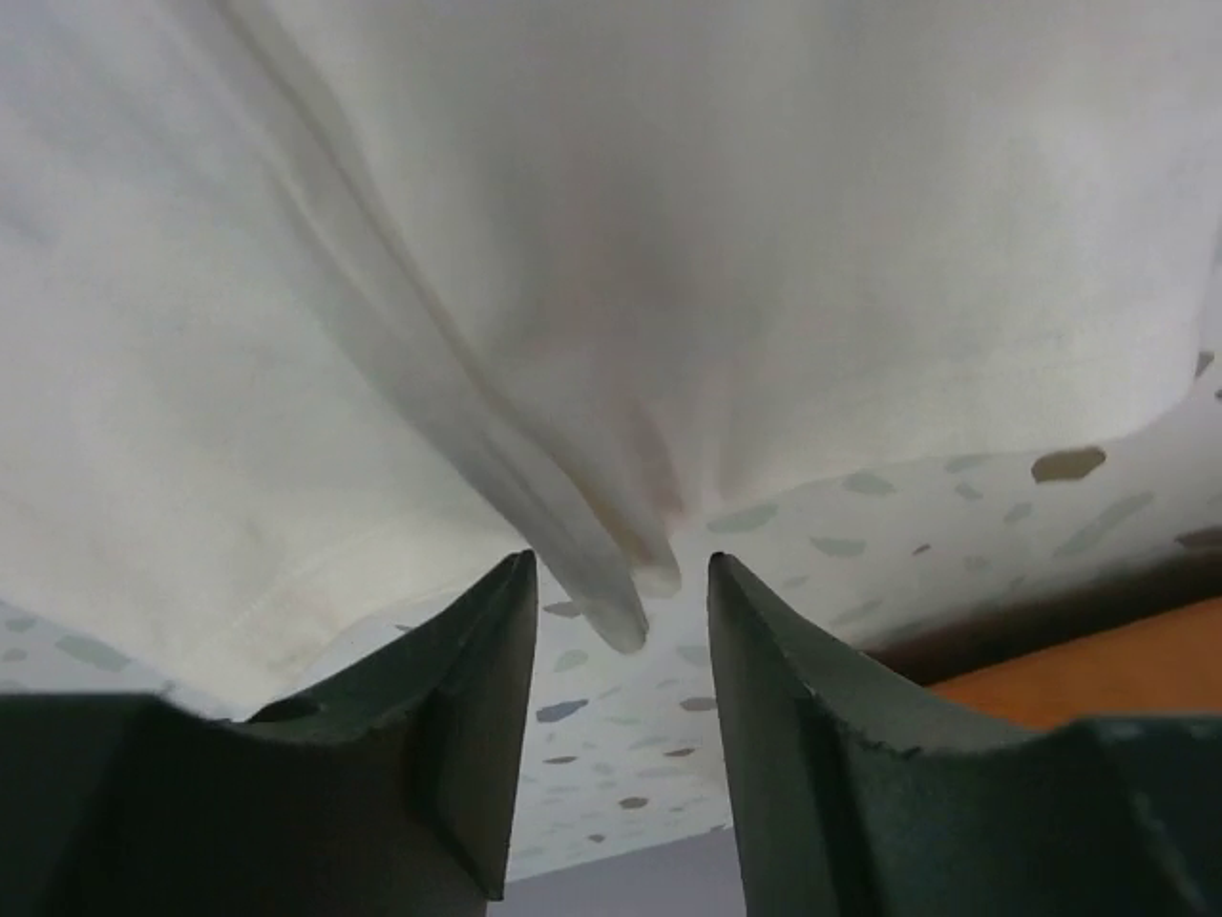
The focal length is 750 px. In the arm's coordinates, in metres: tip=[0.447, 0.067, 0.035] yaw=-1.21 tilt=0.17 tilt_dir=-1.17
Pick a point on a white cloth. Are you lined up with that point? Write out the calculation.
White cloth: at (379, 281)
Spot straight below the gripper: (608, 502)
Offset right in the picture ≈ -0.035 m
Offset up in the picture ≈ 0.056 m
Picture right, in the arm's axes = (cos(yaw), sin(yaw)) = (cos(-1.21), sin(-1.21)) = (0.353, -0.936)
Picture up, in the arm's axes = (-sin(yaw), cos(yaw)) = (0.936, 0.353)
Move = offset right * picture right + offset up * picture up = -0.035 * (0.353, -0.936) + 0.056 * (0.936, 0.353) = (0.040, 0.053) m
New position = tip + move = (0.447, 0.067) + (0.040, 0.053) = (0.487, 0.120) m
Length of the move = sqrt(0.040^2 + 0.053^2) = 0.066 m
Lined up (within 0.02 m)? 0.066 >= 0.02, so no
